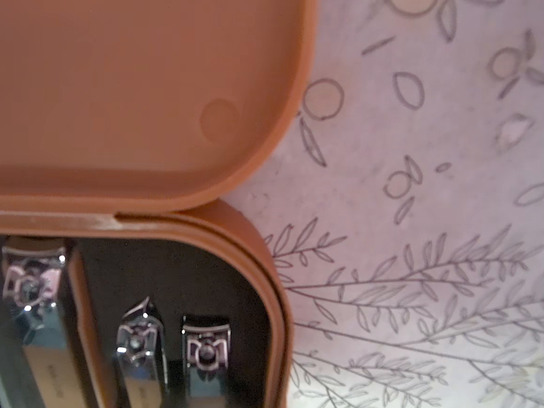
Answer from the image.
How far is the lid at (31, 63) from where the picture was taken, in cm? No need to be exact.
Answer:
About 6 cm
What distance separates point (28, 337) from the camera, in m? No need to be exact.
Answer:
About 0.07 m
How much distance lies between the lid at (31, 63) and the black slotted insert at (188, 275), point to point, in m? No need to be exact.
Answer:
About 0.05 m
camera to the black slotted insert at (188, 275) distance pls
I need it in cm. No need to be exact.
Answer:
About 8 cm
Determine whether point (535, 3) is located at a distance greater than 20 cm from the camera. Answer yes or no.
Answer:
No
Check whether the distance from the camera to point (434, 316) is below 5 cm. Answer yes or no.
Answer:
No
